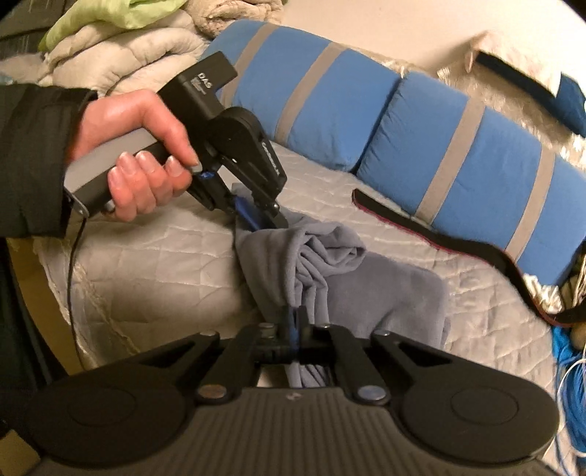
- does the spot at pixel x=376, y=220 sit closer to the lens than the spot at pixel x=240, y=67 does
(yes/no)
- yes
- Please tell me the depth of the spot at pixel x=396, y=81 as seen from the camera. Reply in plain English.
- Measured from the camera, the spot at pixel x=396, y=81 is 54.5 centimeters away.
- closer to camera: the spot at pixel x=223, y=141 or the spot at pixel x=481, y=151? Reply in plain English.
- The spot at pixel x=223, y=141 and the spot at pixel x=481, y=151 differ in depth, and the closer of them is the spot at pixel x=223, y=141.
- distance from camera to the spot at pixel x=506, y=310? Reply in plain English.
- Looking through the camera, the spot at pixel x=506, y=310 is about 34.5 centimeters away.
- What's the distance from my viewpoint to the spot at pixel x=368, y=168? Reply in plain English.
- The estimated depth of the spot at pixel x=368, y=168 from the camera is 57.2 centimeters.
